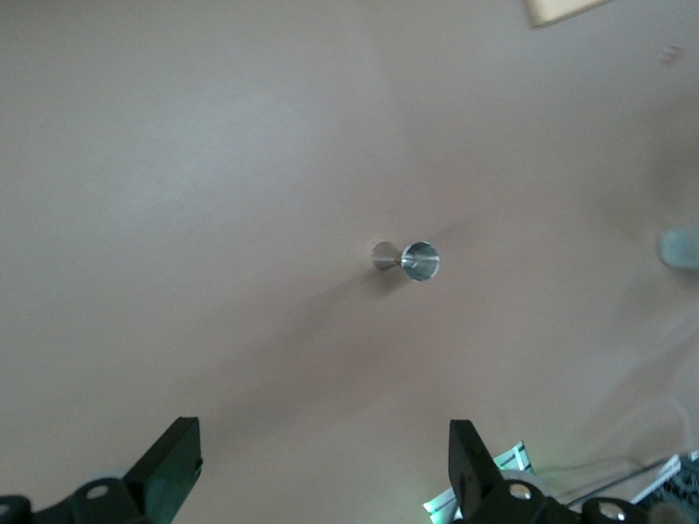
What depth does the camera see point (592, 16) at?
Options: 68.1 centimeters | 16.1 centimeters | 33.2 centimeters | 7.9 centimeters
68.1 centimeters
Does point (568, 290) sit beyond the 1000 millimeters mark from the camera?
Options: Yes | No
No
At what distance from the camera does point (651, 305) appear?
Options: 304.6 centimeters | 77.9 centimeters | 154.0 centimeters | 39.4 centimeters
77.9 centimeters
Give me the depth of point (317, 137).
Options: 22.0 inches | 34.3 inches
22.0 inches
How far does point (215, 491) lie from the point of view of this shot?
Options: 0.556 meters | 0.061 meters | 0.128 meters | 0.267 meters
0.556 meters
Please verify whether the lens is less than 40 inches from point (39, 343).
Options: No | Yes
Yes
